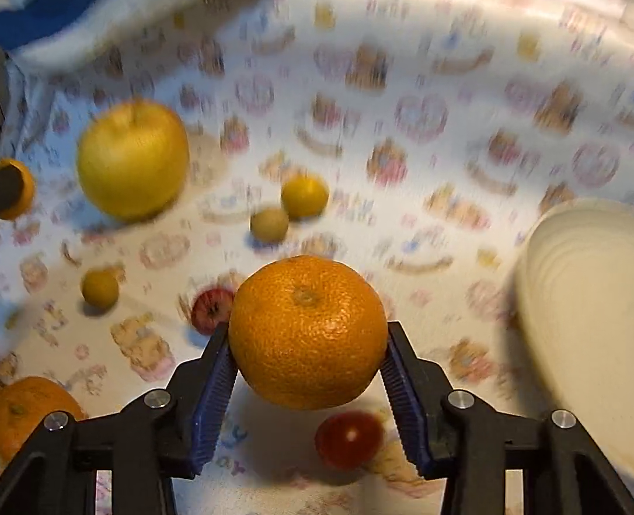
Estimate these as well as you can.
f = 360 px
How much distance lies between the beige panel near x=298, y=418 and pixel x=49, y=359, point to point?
Not in frame.
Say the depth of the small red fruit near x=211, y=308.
6.3 inches.
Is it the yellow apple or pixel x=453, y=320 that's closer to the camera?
Pixel x=453, y=320.
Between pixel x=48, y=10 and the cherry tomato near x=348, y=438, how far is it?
15.9 inches.
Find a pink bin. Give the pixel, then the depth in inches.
Pink bin not visible.
